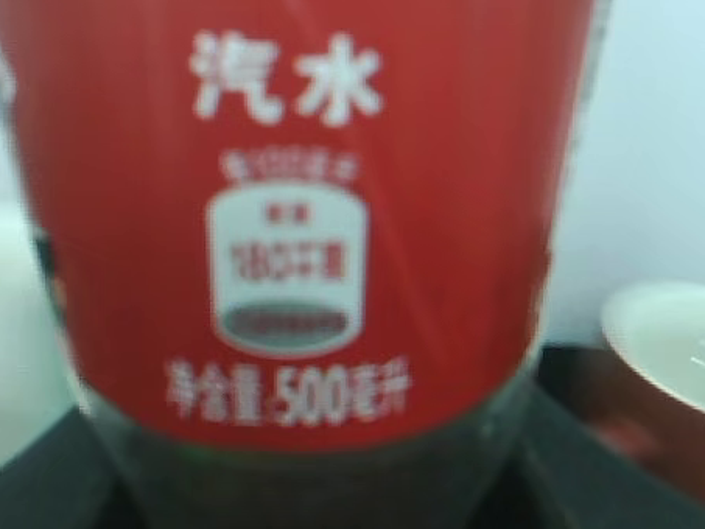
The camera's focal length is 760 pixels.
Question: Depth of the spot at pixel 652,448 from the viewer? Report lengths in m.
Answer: It's about 0.277 m away.

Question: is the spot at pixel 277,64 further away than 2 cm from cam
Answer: yes

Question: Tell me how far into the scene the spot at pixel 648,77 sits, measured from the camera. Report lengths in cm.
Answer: Looks like 35.7 cm.

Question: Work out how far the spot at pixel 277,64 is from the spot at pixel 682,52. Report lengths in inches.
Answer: Around 13.6 in.

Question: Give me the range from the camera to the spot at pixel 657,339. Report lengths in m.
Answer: Estimated at 0.326 m.

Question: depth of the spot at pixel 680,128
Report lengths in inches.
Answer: Depth: 14.5 in.

